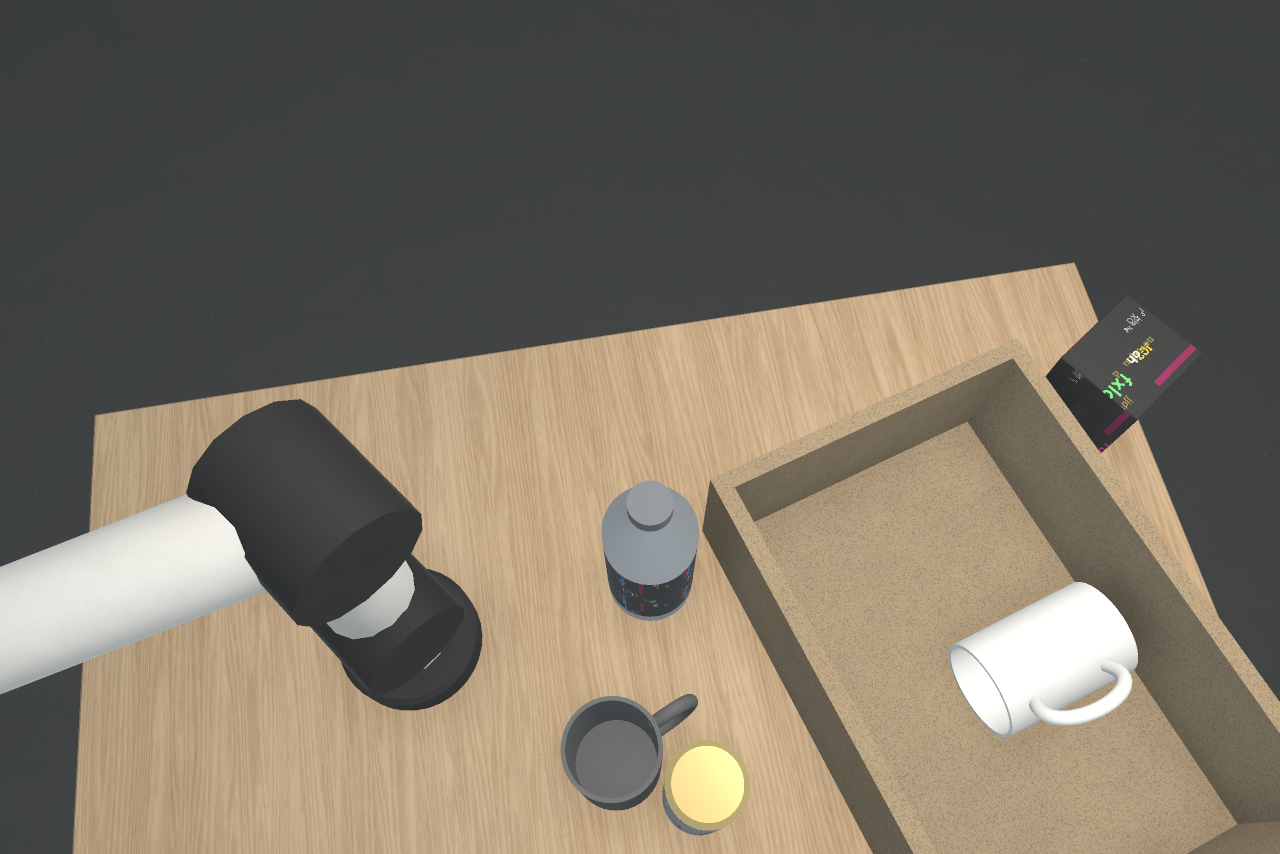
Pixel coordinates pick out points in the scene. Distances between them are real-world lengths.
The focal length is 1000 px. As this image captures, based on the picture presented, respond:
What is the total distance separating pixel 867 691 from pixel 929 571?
0.11 m

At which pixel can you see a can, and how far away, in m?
(705, 787), 0.613 m

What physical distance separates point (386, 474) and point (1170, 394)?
4.178ft

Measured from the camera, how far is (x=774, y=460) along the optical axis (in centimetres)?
71.4

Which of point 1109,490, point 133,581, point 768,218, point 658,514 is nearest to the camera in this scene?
point 133,581

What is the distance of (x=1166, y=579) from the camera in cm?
68.1

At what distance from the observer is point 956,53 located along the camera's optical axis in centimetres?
184.5

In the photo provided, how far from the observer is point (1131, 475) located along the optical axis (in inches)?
32.84

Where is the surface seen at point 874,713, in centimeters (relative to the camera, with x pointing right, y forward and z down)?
(17.8, 75.7, 21.7)

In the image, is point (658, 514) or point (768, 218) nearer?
point (658, 514)

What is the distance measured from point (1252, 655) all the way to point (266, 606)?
1.32m

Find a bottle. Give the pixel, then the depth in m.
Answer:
(650, 550), 0.654 m

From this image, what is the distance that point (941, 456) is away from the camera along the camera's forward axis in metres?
0.84

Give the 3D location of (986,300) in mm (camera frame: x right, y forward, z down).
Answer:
(313, 903, -114)

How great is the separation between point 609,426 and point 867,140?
1.13 meters

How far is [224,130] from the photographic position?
5.874 ft

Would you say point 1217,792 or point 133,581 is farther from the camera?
point 1217,792

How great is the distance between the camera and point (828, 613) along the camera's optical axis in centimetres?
78.7

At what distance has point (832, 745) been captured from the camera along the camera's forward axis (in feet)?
2.29
